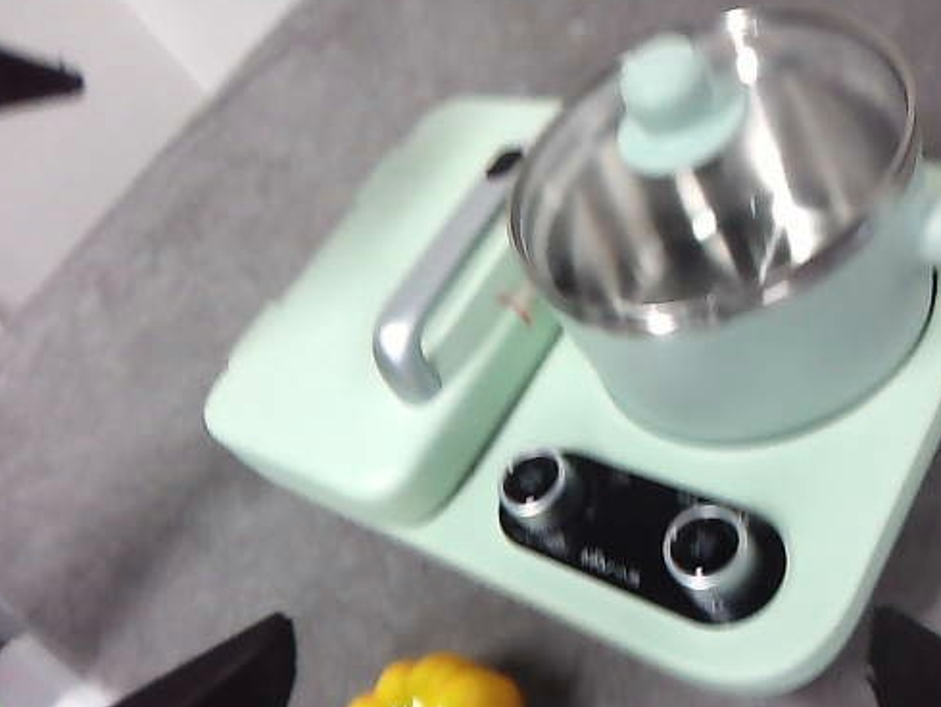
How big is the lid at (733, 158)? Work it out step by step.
Real size ≈ 15.3 cm
Opposite edges: (526, 262), (906, 73)
Size in pixels = √((906 - 526)² + (262 - 73)²) = 424 px
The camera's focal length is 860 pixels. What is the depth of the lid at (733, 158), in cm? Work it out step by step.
Distance from the camera = focal length · real size / size in pixels = 860 · 15.3 / 424 = 31.0 cm
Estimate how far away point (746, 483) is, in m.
0.348
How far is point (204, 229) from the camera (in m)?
0.750
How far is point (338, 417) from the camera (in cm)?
41.7
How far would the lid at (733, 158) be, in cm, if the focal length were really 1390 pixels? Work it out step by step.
Distance from the camera = focal length · real size / size in pixels = 1390 · 15.3 / 424 = 50.2 cm
